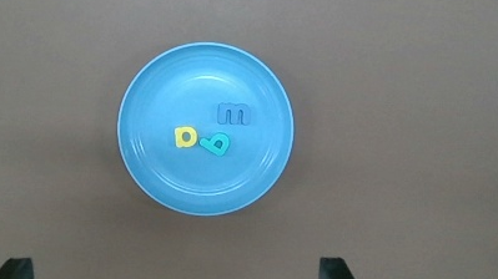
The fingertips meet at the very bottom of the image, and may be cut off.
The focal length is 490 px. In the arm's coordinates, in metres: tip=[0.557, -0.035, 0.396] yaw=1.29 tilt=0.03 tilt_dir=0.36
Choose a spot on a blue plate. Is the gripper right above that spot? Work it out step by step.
Blue plate: pixel (206, 117)
Going straight down, the gripper lands at: (194, 102)
Error right in the picture ~ 0.015 m
Error up in the picture ~ -0.019 m
Picture right, in the arm's axes = (cos(yaw), sin(yaw)) = (cos(1.29), sin(1.29)) = (0.277, 0.961)
Picture up, in the arm's axes = (-sin(yaw), cos(yaw)) = (-0.961, 0.277)
Move = error right * picture right + error up * picture up = 0.015 * (0.277, 0.961) + (-0.019) * (-0.961, 0.277) = (0.022, 0.009) m
New position = tip + move = (0.557, -0.035) + (0.022, 0.009) = (0.579, -0.026) m
Length of the move = sqrt(0.022**2 + 0.009**2) = 0.024 m
Lined up (within 0.02 m)? 0.024 >= 0.02, so no
